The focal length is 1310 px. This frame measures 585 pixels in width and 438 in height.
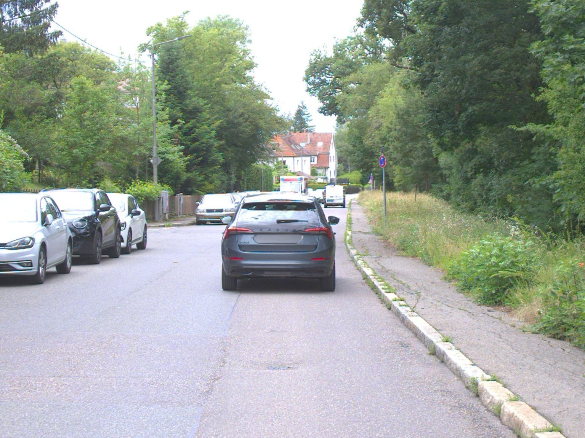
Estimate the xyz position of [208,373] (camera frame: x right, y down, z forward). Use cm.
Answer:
(-70, 128, 1089)

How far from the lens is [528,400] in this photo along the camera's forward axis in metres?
8.83

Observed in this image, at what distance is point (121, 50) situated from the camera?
60.5 metres

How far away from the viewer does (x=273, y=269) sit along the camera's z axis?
60.7ft

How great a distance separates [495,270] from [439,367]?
583 centimetres

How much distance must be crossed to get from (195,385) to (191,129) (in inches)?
2476

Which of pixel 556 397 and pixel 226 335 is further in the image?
pixel 226 335

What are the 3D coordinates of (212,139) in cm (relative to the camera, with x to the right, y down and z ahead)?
(-444, -441, 7270)

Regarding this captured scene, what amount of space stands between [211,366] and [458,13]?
31.4 meters

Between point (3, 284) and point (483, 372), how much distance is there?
38.2ft

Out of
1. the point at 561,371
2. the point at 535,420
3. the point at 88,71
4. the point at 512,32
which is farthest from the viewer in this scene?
the point at 88,71

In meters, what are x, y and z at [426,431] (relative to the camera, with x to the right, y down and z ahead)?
(0.85, 1.34, 8.30)

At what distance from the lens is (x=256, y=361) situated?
1147cm

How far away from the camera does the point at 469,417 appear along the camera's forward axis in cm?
884

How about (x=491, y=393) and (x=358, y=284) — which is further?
(x=358, y=284)

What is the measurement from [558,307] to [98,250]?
14002 mm

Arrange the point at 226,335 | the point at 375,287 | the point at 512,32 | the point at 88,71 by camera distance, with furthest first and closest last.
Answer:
the point at 88,71
the point at 512,32
the point at 375,287
the point at 226,335

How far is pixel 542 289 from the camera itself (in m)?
15.9

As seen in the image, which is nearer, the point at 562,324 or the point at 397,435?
the point at 397,435

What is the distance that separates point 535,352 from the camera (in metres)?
11.8

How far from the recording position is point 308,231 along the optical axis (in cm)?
1862

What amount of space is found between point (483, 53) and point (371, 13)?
68.8 ft

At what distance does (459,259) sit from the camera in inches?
950
